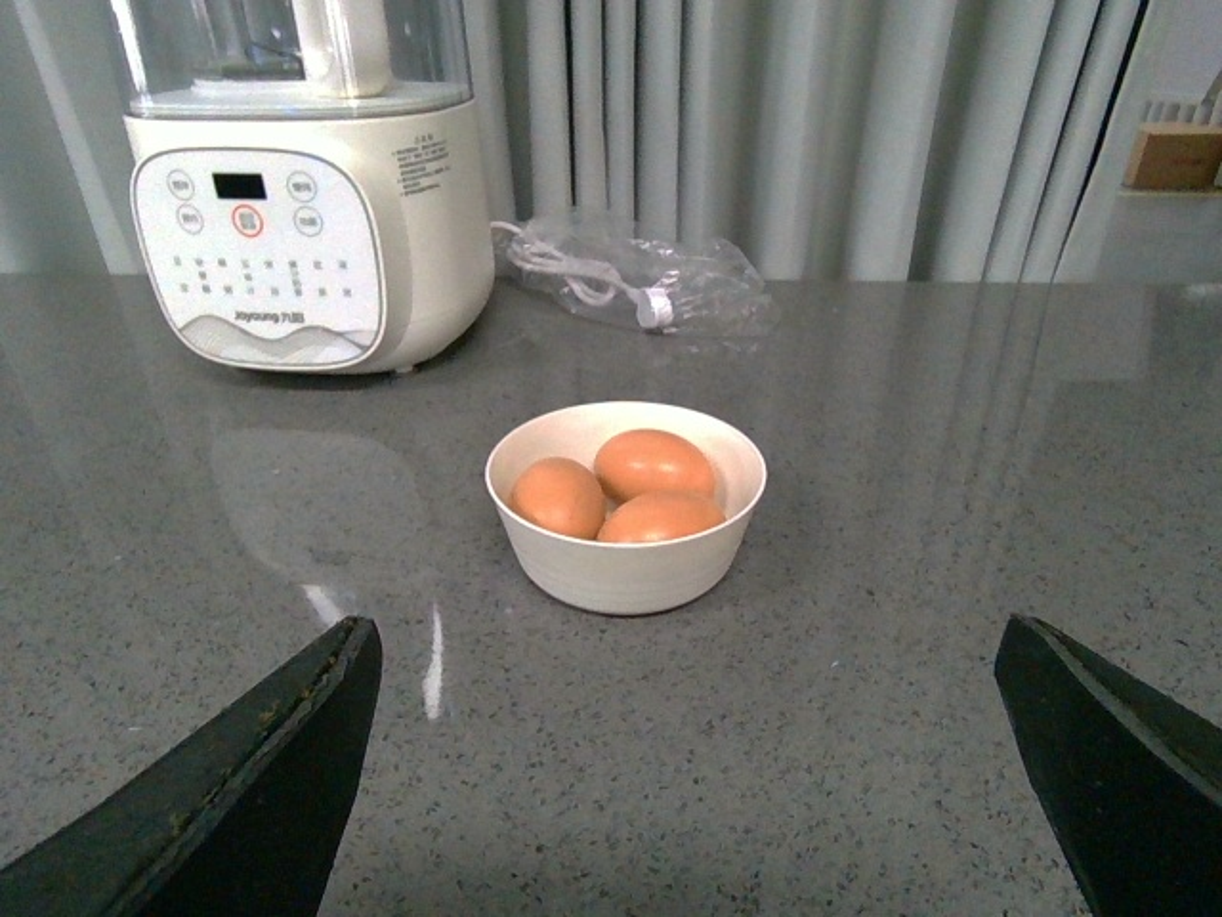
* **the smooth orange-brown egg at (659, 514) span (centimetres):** 4.5
